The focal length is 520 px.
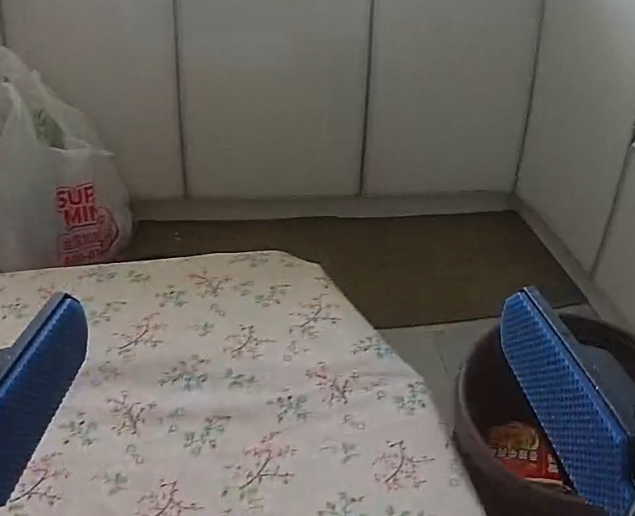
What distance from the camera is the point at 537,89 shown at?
3.519ft

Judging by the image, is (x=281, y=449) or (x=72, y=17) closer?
(x=281, y=449)

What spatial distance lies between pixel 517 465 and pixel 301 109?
81.5 centimetres

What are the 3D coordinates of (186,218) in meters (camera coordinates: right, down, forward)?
(-0.312, -0.090, 1.203)

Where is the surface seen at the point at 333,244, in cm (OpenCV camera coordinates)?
(3.7, -3.1, 118.6)

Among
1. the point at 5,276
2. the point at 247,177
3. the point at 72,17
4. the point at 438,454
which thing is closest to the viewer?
the point at 438,454

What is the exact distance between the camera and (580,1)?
33.02 inches

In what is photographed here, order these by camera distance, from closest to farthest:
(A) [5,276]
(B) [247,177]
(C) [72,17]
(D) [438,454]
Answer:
(D) [438,454] < (A) [5,276] < (C) [72,17] < (B) [247,177]

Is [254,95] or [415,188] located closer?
[254,95]

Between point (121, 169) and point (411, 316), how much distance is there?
704 millimetres

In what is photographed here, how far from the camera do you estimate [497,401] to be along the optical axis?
591mm

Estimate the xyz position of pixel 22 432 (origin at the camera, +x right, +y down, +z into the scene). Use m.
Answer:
(-0.052, 0.035, 0.080)

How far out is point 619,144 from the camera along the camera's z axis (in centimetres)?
80.3

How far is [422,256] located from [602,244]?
0.408 metres

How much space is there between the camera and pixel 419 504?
39.6cm

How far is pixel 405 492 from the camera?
40.7 centimetres

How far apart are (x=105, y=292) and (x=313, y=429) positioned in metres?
0.314

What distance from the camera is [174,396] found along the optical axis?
48.4 cm

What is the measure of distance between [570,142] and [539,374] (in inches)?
40.37

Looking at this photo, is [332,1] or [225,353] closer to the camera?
[225,353]

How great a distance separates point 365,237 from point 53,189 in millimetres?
699

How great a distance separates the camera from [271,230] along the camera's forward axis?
1.219 metres

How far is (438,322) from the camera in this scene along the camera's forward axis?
97.4 cm
